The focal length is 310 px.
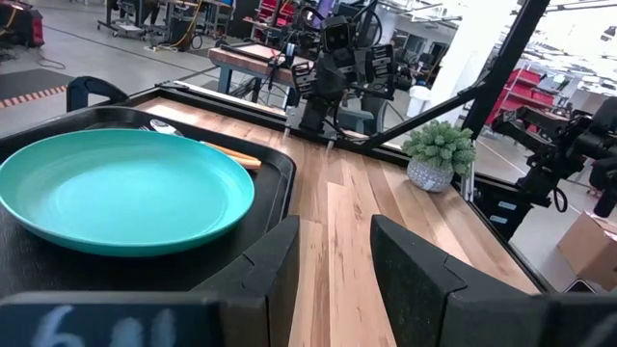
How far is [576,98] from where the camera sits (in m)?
4.38

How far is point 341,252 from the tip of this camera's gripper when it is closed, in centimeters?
30.3

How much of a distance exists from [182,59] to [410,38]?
138.01 inches

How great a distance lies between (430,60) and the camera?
4.60m

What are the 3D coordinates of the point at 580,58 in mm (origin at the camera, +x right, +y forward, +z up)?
(3754, 4293, 1642)

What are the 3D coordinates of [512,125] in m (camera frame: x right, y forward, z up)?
(0.553, 0.848, 0.139)

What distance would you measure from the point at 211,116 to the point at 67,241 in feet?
1.66

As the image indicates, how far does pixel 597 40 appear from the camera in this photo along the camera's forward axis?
13.693 ft

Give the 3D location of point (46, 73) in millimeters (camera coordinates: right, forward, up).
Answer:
(-2467, 2884, 960)

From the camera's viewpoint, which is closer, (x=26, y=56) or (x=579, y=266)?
(x=579, y=266)

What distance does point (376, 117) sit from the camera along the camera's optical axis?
2.02 metres

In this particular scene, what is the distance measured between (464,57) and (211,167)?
16.010ft

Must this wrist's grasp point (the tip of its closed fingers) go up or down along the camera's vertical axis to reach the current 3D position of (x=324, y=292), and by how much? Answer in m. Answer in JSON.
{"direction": "down", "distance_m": 0.104}

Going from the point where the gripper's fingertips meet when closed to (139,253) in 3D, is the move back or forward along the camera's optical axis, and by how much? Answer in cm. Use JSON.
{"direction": "forward", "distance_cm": 16.1}

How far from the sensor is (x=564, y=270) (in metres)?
2.51

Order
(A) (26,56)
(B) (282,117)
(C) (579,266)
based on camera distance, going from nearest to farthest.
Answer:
(B) (282,117), (C) (579,266), (A) (26,56)

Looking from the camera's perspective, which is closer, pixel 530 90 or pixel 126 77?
pixel 126 77

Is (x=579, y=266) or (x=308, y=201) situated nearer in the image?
(x=308, y=201)

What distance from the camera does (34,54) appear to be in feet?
10.71

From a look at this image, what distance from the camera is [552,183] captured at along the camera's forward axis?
0.80 m

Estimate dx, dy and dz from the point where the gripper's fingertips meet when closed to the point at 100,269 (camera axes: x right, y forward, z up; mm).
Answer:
(-197, 165, -64)

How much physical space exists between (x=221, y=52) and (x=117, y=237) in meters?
1.52

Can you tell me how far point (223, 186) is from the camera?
1.422ft

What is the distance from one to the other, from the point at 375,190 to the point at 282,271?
0.55 m

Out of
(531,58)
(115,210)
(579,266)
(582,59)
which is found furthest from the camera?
(531,58)

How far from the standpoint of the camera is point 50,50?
11.495 feet
